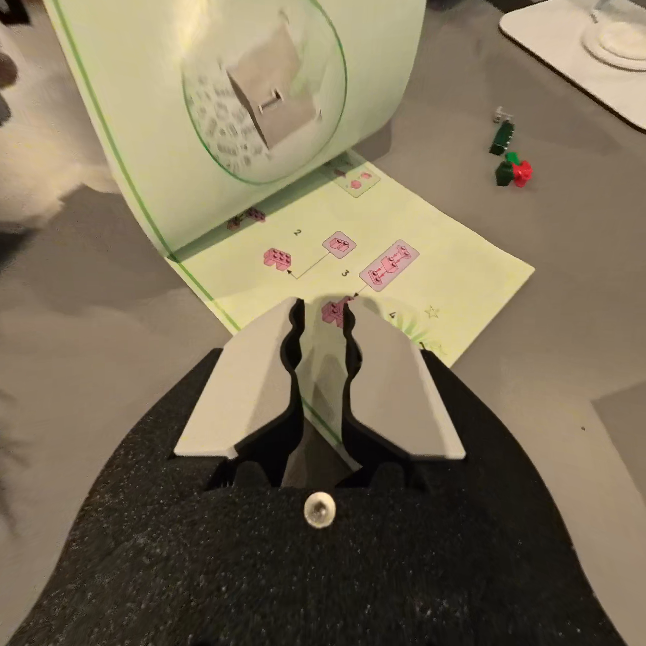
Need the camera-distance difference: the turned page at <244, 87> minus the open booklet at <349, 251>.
around -65 mm
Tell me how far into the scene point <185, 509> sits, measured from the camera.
around 49 mm
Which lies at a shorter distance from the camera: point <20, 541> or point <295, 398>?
point <295, 398>
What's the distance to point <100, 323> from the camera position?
around 180 mm
